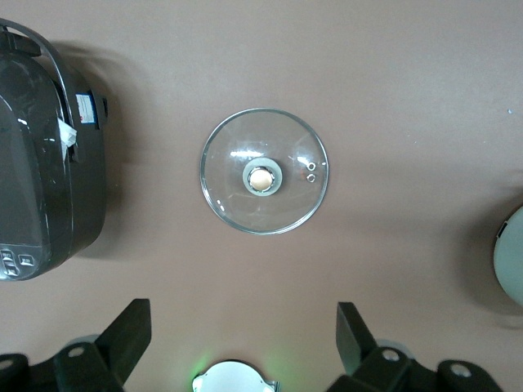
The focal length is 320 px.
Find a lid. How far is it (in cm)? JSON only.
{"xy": [263, 171], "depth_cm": 53.5}
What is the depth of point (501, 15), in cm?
50.3
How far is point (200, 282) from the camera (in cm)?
67.0
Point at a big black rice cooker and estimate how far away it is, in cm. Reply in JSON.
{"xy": [41, 180], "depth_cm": 43.0}
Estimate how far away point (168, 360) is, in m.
0.729
